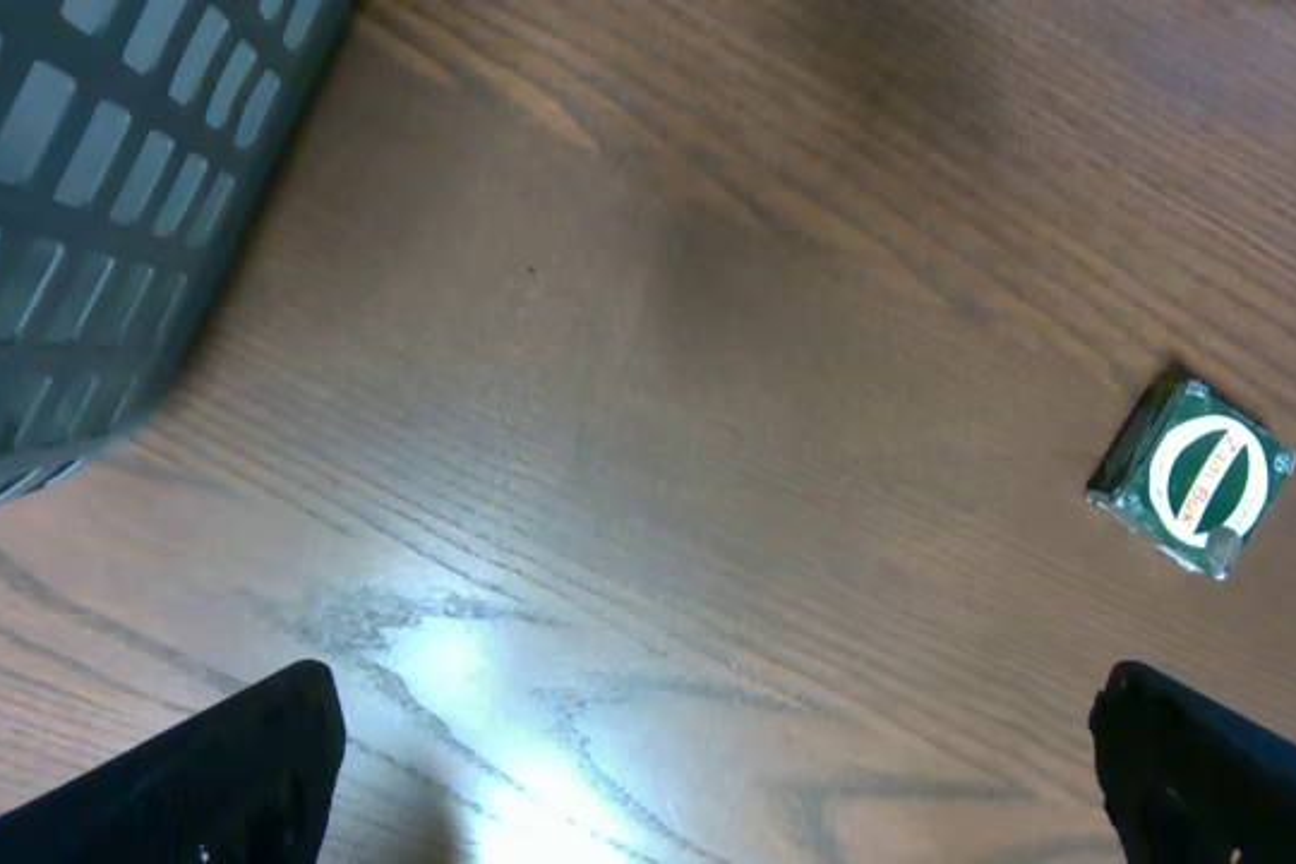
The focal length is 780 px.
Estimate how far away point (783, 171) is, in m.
0.325
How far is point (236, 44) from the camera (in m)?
0.220
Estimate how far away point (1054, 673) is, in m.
0.350
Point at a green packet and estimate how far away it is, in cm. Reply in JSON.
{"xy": [1194, 471], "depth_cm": 32.6}
